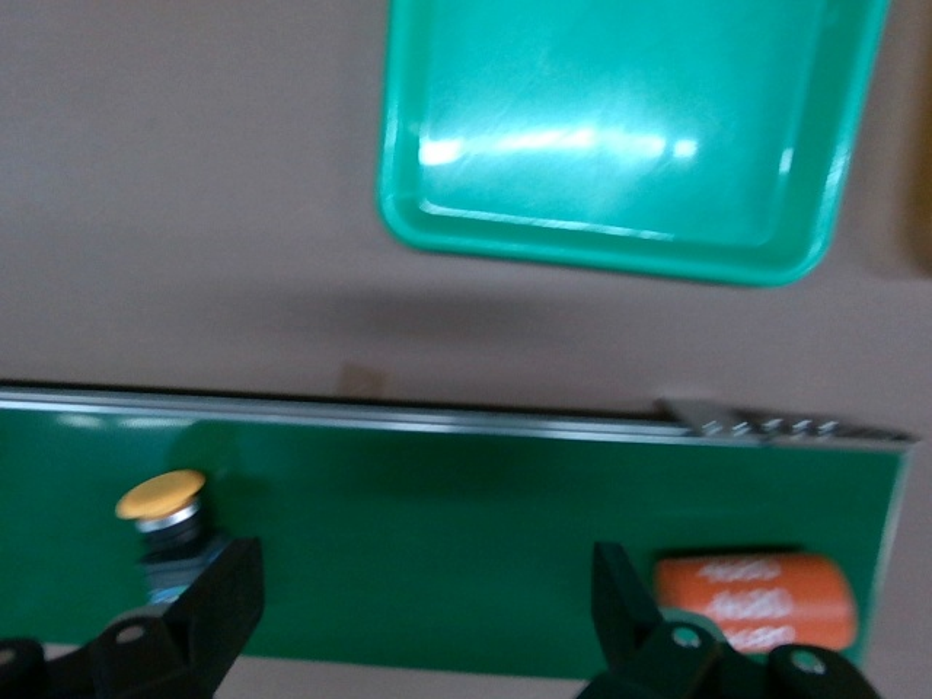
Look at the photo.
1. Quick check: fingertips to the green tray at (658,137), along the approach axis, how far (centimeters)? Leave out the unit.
18
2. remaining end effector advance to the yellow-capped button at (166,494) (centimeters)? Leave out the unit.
12
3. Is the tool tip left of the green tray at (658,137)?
yep
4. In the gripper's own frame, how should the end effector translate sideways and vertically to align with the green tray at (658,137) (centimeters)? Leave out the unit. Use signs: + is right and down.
(12, -16)
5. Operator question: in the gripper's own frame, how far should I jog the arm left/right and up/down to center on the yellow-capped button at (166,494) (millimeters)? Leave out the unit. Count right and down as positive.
(-145, 29)
